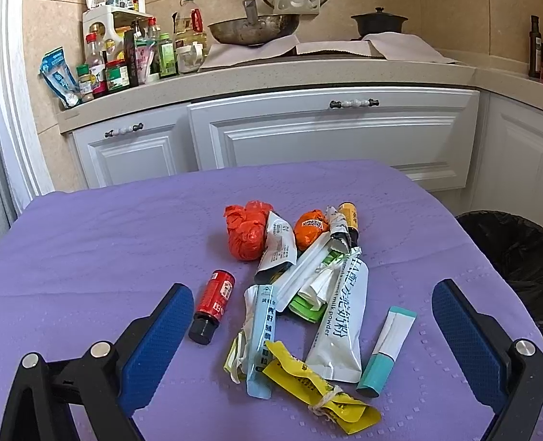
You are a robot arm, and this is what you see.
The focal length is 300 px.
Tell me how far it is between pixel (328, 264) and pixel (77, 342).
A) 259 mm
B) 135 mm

A) 259 mm

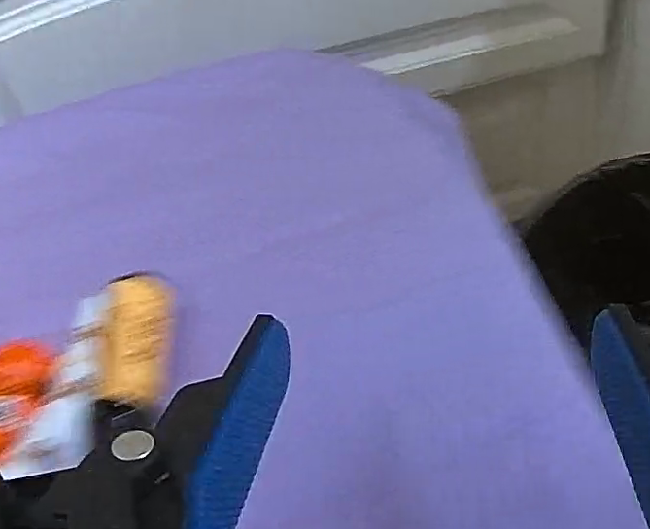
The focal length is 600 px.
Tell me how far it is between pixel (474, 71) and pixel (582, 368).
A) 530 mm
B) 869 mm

A) 530 mm

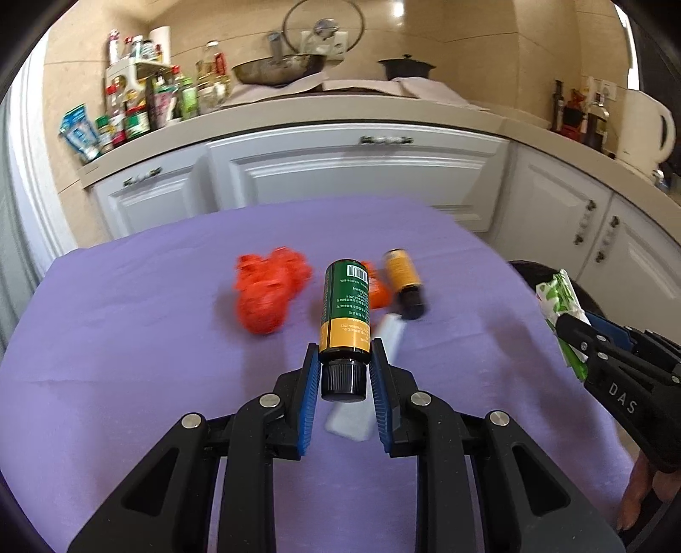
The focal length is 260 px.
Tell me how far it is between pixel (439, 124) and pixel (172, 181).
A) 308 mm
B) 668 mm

B) 668 mm

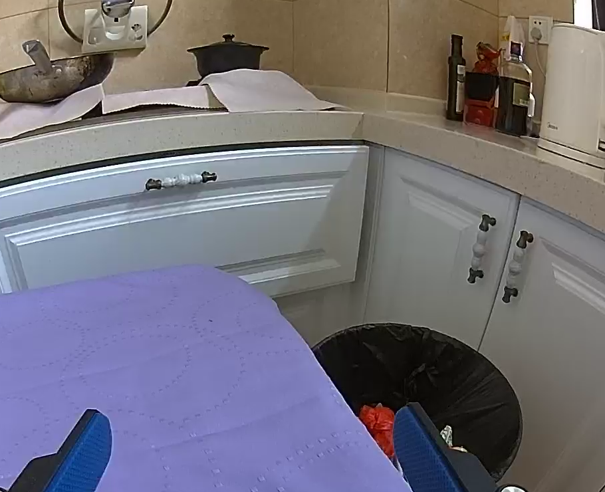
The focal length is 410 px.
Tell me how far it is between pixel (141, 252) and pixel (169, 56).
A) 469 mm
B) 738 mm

B) 738 mm

